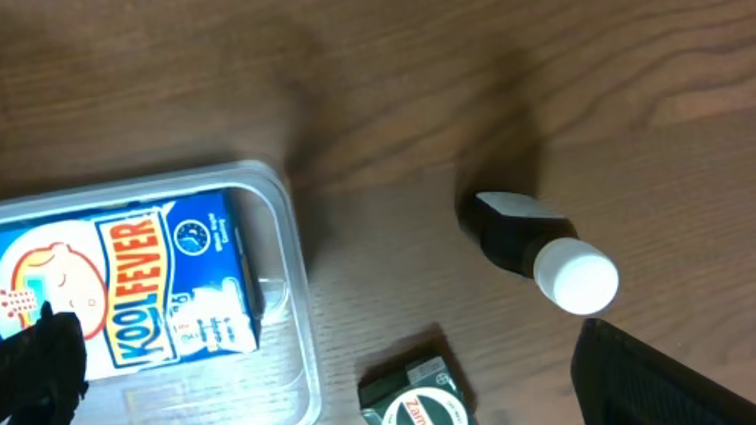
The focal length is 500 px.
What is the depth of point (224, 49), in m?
0.303
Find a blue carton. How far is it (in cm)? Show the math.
Location: (134, 265)
Edge pixels: (80, 214), (108, 376)
Size in the image = √((108 - 80)² + (376 - 214)²) = 164 px
Real size ≈ 10.4 cm
Depth = focal length × real size / size in the image = 500 × 10.4 / 164 = 31.7 cm
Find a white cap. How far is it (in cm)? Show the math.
Location: (573, 273)
Edge pixels: (556, 301), (595, 249)
Size in the image = √((595 - 556)² + (301 - 249)²) = 65 px
Real size ≈ 2.9 cm
Depth = focal length × real size / size in the image = 500 × 2.9 / 65 = 22.3 cm
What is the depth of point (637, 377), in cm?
7.6
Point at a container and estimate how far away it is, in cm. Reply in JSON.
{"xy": [238, 399], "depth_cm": 34.8}
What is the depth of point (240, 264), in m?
0.297
